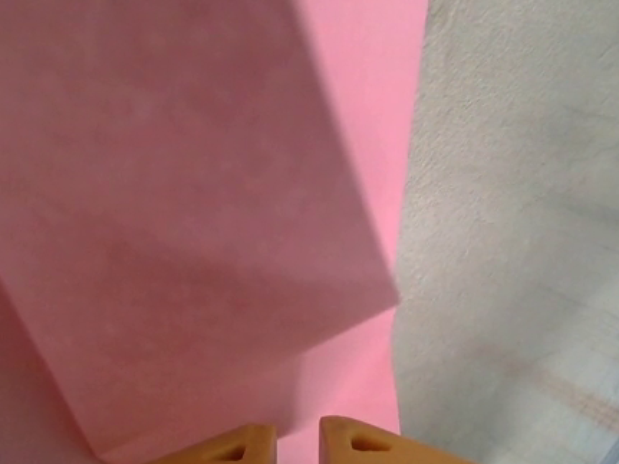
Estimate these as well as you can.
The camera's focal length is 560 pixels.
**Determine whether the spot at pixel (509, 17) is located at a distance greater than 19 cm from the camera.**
No

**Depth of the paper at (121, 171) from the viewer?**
6.0 cm

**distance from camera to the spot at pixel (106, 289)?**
6.4 cm

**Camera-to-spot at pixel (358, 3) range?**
7.3 cm

